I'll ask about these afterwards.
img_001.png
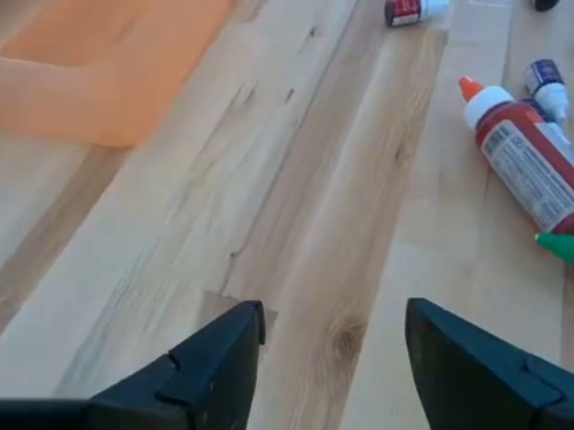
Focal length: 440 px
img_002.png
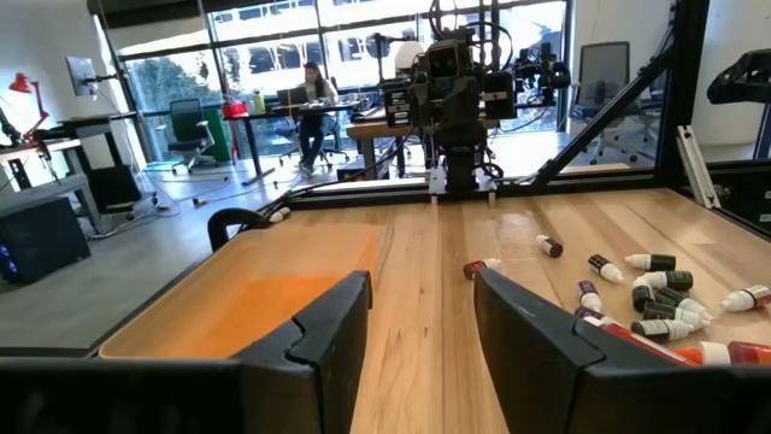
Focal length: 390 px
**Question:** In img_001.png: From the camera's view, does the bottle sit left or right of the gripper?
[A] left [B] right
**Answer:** B

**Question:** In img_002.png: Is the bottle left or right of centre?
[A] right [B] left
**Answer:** A

